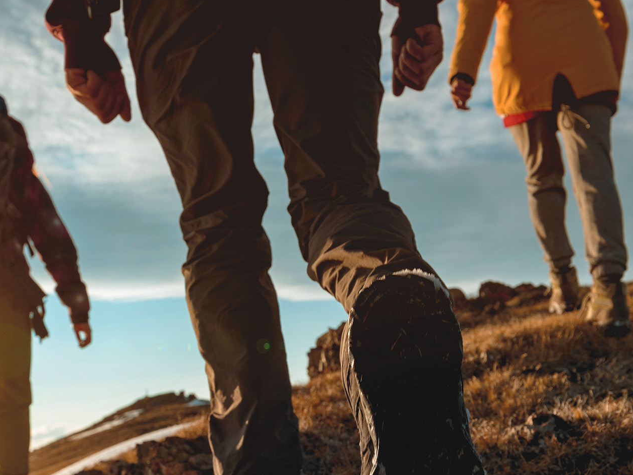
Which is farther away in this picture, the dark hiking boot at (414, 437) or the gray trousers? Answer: The gray trousers
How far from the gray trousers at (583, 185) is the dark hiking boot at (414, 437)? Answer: 4.9 feet
